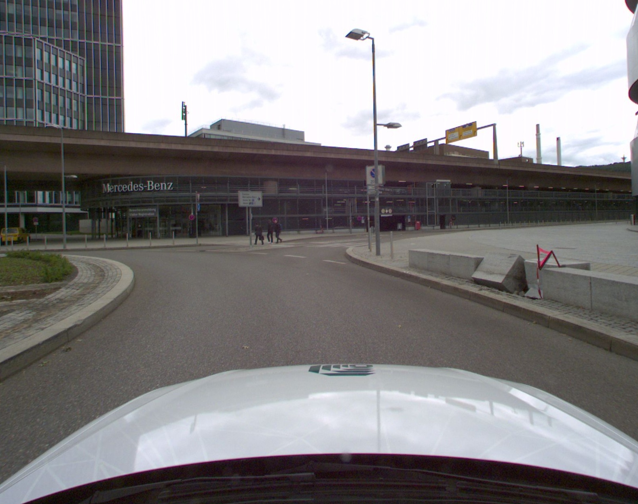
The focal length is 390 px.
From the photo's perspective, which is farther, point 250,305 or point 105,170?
point 105,170

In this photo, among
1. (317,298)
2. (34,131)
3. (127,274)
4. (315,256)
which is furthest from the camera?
(34,131)

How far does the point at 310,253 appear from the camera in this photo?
18.0 metres

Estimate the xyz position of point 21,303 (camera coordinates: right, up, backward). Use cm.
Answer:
(-494, -82, -687)

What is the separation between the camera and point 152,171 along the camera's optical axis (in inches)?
1884

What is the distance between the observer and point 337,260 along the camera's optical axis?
48.8 ft

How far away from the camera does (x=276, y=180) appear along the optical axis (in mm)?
56631

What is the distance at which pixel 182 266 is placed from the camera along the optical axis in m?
13.9

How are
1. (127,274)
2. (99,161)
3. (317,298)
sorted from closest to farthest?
1. (317,298)
2. (127,274)
3. (99,161)

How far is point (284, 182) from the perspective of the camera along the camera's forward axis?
59751mm

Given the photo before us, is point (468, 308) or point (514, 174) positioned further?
point (514, 174)

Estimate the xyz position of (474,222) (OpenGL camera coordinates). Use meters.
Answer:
(25.71, 4.77, -63.46)

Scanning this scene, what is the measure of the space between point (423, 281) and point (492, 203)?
66.5 metres

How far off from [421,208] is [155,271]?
51.1m

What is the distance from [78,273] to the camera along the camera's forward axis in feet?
36.5

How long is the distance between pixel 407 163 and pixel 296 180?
17.9 meters

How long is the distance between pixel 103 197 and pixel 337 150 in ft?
97.2

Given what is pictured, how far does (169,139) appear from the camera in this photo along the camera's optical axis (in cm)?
4469

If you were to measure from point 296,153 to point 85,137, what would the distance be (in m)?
23.7

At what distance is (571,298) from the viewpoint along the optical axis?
6039mm

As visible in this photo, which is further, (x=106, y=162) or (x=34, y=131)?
(x=106, y=162)

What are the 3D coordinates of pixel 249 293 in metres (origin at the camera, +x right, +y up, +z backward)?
(-1.46, -0.85, -8.52)

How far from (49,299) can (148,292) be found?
188 centimetres
